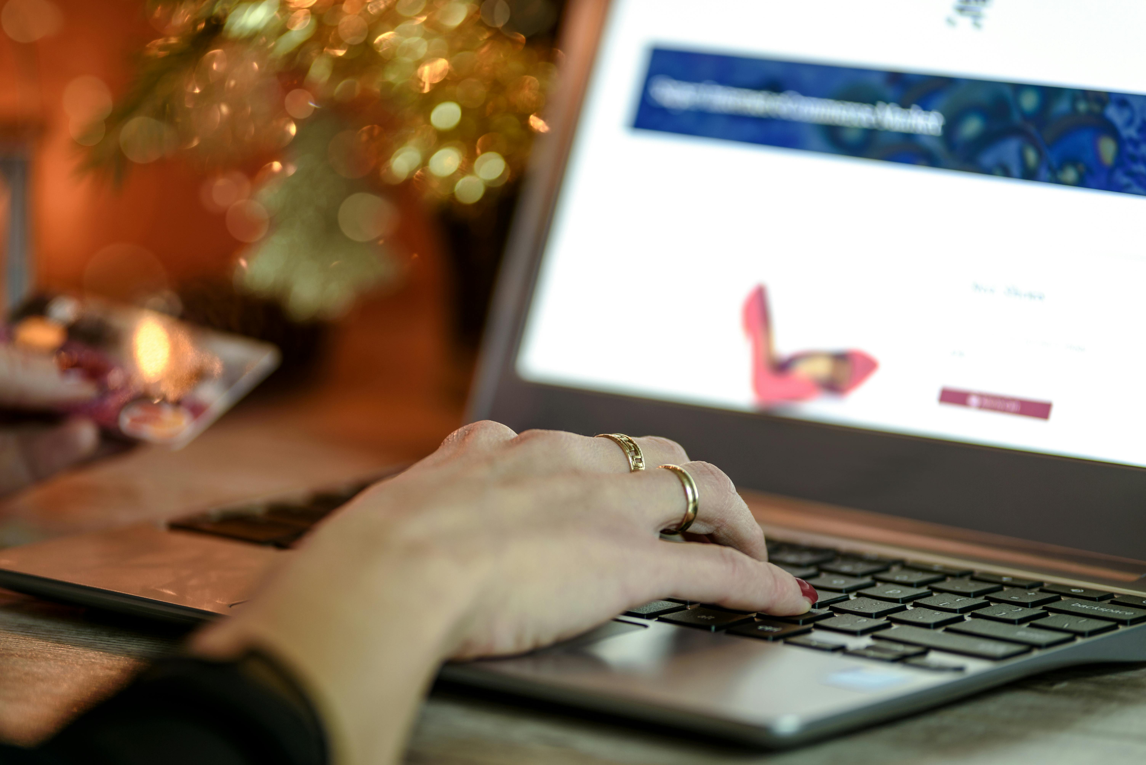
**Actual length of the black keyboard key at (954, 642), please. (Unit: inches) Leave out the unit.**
1.8

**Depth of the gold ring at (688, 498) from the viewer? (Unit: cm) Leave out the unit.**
46.2

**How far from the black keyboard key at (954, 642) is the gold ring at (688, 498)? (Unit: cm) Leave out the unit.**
8.9

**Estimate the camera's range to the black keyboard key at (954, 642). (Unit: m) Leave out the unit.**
0.445

